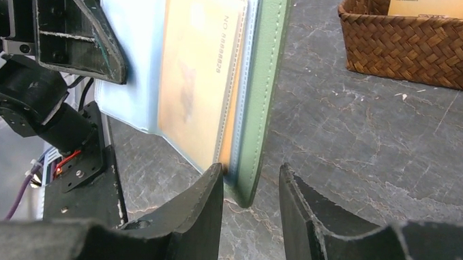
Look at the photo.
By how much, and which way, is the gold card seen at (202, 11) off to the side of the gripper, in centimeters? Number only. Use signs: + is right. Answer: -2.2
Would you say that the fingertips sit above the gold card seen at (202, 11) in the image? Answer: no
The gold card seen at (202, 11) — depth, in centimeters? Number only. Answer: 13.0
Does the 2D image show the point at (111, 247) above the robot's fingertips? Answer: no
